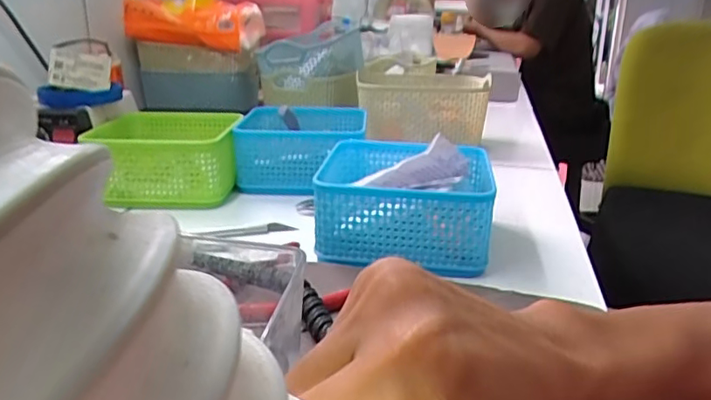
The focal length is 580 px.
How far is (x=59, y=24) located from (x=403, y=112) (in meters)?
0.451

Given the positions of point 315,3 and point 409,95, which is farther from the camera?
point 315,3

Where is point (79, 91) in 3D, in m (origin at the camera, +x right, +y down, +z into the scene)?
(-0.266, -0.105, 0.562)

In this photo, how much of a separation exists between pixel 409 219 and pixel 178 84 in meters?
0.516

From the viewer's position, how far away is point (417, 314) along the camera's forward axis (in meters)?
0.161

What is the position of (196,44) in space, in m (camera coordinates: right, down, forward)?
(-0.209, -0.204, 0.764)

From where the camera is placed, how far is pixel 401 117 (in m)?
0.695

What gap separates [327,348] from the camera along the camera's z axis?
0.174 m

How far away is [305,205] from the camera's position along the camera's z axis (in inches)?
20.67

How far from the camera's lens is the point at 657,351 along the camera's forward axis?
0.780 feet

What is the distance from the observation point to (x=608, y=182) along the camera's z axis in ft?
4.540

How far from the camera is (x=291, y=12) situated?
0.965m

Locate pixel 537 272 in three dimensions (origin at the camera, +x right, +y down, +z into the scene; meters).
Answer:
(0.153, 0.060, 0.489)

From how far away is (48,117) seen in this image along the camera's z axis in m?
0.528

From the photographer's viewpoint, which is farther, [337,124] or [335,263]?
[337,124]

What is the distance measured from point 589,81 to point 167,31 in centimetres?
182.3

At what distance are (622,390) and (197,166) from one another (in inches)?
15.59

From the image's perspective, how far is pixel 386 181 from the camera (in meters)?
0.463

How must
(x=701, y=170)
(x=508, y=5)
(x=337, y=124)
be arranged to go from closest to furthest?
(x=337, y=124) → (x=701, y=170) → (x=508, y=5)

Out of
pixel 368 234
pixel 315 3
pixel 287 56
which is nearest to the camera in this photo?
pixel 368 234

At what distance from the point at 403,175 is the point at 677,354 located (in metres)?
0.253

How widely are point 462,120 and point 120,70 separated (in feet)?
1.445

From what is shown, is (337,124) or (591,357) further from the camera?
(337,124)
